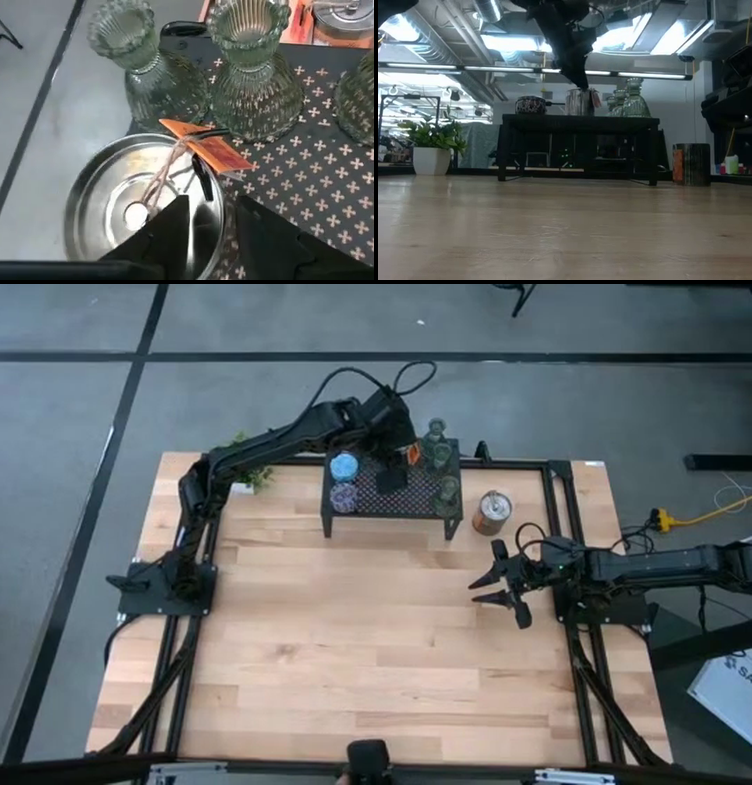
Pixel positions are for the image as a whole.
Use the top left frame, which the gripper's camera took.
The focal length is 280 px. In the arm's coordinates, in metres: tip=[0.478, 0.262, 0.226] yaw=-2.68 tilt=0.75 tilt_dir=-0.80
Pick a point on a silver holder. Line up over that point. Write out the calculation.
Silver holder: at (115, 199)
Spot straight below the gripper: (237, 230)
Gap right in the image ≈ -0.044 m
Gap up in the image ≈ 0.006 m
Image right, in the arm's axes = (cos(yaw), sin(yaw)) = (cos(-2.68), sin(-2.68)) = (-0.895, -0.445)
Image up, in the arm's axes = (-sin(yaw), cos(yaw)) = (0.445, -0.895)
Move = gap right × image right + gap up × image up = -0.044 × (-0.895, -0.445) + 0.006 × (0.445, -0.895) = (0.042, 0.014) m
New position = tip + move = (0.478, 0.262) + (0.042, 0.014) = (0.520, 0.276) m
Distance to move = √(0.042² + 0.014²) = 0.044 m
Already lined up (within 0.02 m)? 0.044 ≥ 0.02, so no
